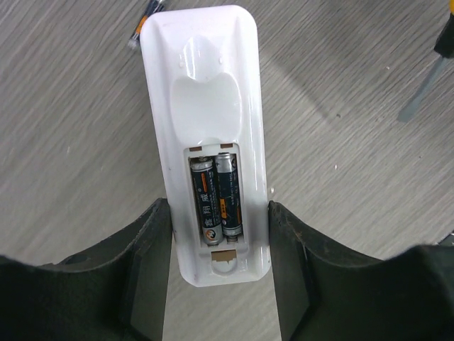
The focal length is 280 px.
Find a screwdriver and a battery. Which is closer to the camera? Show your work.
Screwdriver: pixel (433, 74), depth ≈ 19.3 cm
Battery: pixel (202, 170), depth ≈ 12.2 cm
Compare the depths: 12.2 < 19.3
Answer: battery
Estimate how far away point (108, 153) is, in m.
0.193
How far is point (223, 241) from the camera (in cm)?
13.6
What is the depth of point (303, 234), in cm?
9.5
